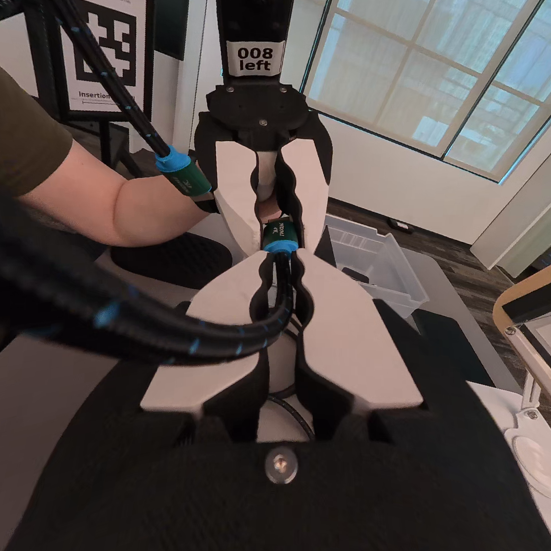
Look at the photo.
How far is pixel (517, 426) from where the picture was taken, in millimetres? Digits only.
414
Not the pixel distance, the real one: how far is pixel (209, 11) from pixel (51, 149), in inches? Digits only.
103.0
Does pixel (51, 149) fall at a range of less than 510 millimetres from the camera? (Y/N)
Y
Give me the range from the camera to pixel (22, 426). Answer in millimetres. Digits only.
263
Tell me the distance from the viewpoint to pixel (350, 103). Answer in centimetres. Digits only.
252.7
